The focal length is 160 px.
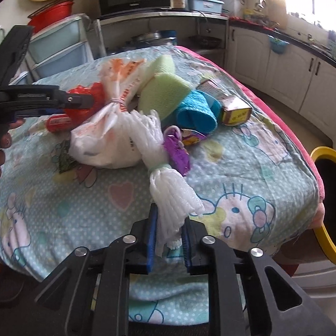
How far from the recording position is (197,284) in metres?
0.122

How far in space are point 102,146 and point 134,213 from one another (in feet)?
0.226

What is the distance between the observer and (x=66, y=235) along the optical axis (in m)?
0.128

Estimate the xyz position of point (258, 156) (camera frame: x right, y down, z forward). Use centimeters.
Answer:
(11.2, -1.5, 17.5)

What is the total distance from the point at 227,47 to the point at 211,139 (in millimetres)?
1549

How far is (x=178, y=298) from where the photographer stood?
115 mm

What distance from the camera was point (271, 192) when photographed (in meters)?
0.141

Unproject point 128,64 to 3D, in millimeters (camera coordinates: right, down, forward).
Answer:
(-54, -145, 183)

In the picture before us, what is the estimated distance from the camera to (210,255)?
0.069 metres

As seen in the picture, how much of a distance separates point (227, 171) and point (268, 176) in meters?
0.052

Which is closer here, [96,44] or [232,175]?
[232,175]

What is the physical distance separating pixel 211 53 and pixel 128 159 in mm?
1428

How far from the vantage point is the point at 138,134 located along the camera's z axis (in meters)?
0.142

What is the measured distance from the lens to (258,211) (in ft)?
0.429

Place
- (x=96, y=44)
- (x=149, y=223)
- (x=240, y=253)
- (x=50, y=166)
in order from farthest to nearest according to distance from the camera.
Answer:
(x=96, y=44) → (x=50, y=166) → (x=149, y=223) → (x=240, y=253)

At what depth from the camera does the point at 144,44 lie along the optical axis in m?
0.813

